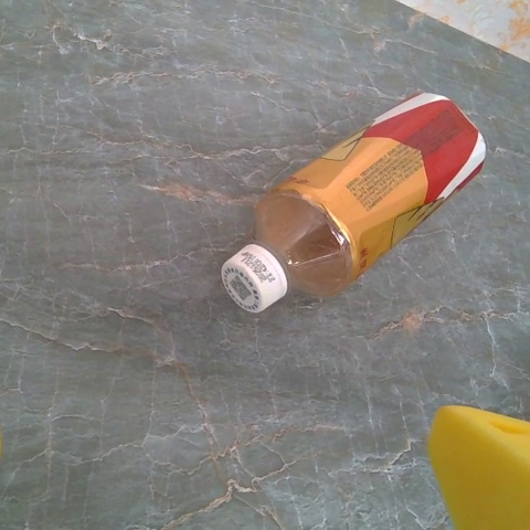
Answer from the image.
- Side of the orange bottle with respect to the end effector: left or right? Tell me briefly.
- Easy: right.
- What's the camera's distance to the orange bottle? Answer in a sentence.
- I'd estimate 20.5 cm.
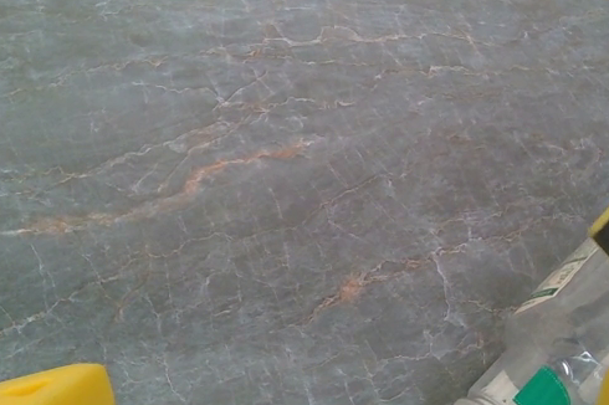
- Side of the label at (543, 399) with respect to the end effector: left or right? Tell me briefly.
- Easy: right.
- What's the camera's distance to the label at (543, 399)? Answer in a sentence.
- I'd estimate 23.4 cm.
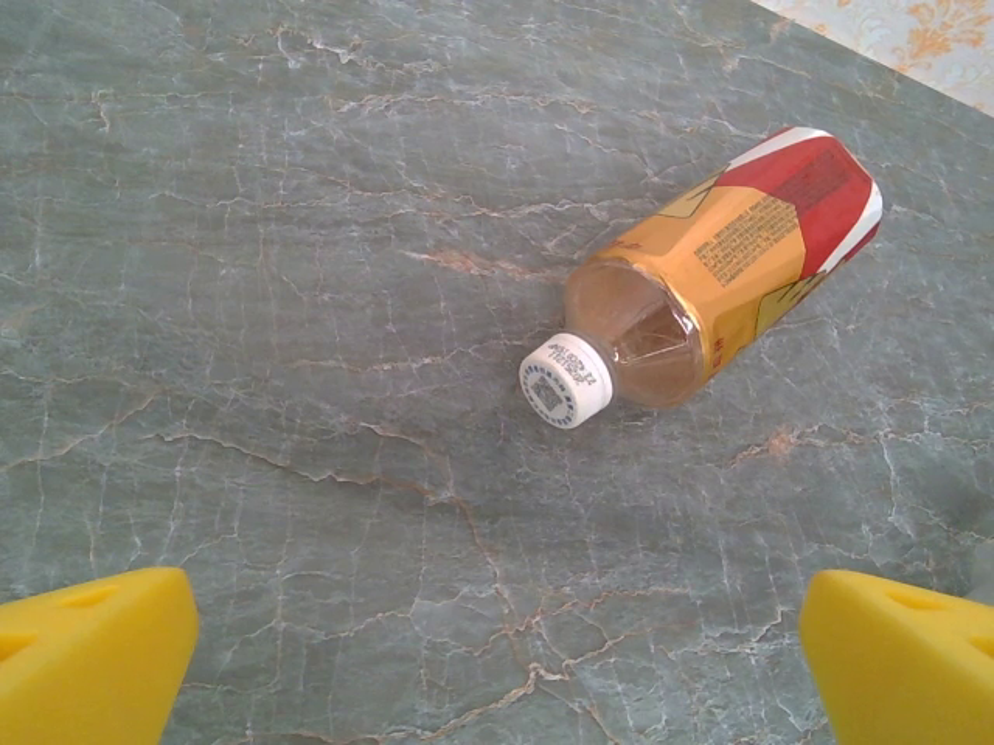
- Side of the orange bottle with respect to the end effector: left or right? Tell me briefly.
- Easy: right.
- What's the camera's distance to the orange bottle? Answer in a sentence.
- I'd estimate 20.7 cm.
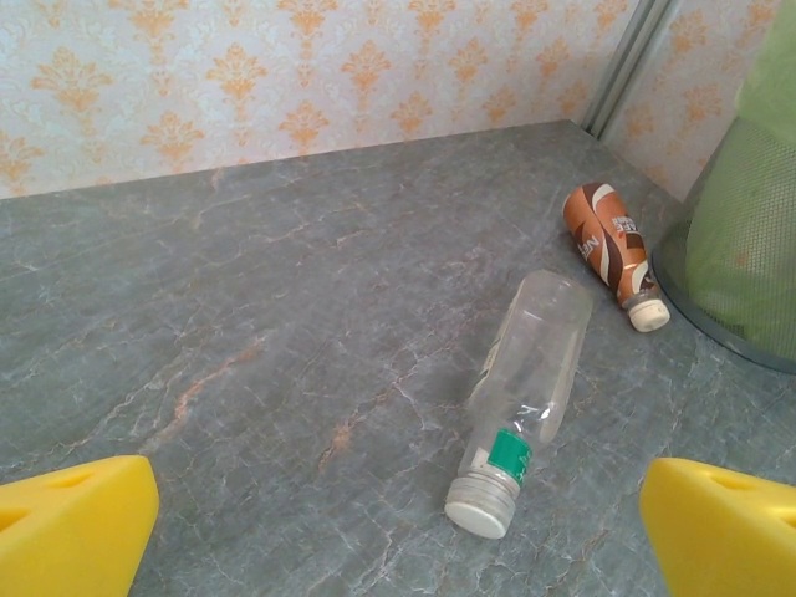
- Side of the label at (510, 454) with respect to the end effector: left or right? Tell me briefly.
- Easy: right.
- What's the camera's distance to the label at (510, 454)? Answer in a sentence.
- I'd estimate 30.5 cm.
